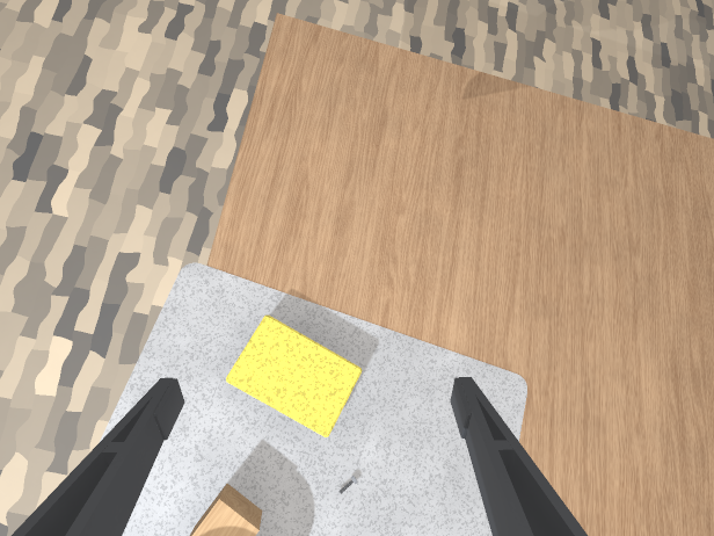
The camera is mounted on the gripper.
The bolt @ (348, 485) is at a depth of 14.3 inches.
A string stretched from the sponge @ (294, 375) to the cube @ (226, 523) would measure 5.1 inches.
The estimated depth of the sponge @ (294, 375) from the camera is 13.9 inches.
Out of the spot at pixel (489, 227) and the cube @ (226, 523), the one further from the camera is the spot at pixel (489, 227).
The depth of the spot at pixel (456, 262) is 17.7 inches.
The spot at pixel (609, 224) lies at roughly 19.8 inches from the camera.
